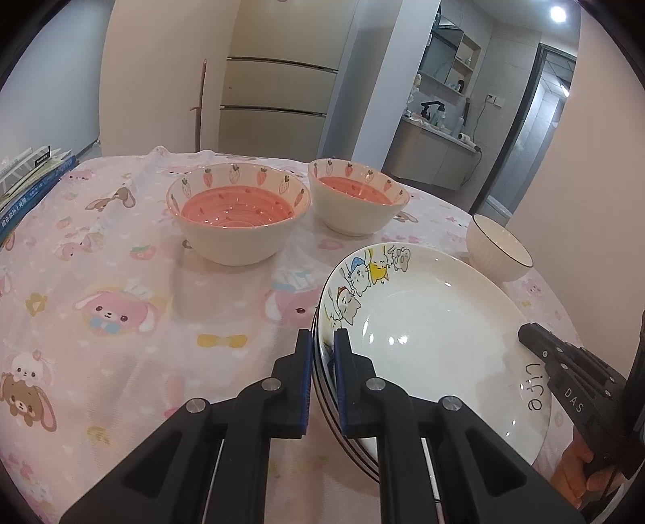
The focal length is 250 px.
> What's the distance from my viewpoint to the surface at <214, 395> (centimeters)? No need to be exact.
13 cm
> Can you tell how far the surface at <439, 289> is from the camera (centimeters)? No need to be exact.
21 cm
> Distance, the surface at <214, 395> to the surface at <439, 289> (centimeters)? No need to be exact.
20 cm
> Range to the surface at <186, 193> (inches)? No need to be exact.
8 in
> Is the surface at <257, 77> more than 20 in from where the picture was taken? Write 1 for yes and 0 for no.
1
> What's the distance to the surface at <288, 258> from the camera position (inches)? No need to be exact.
9 in
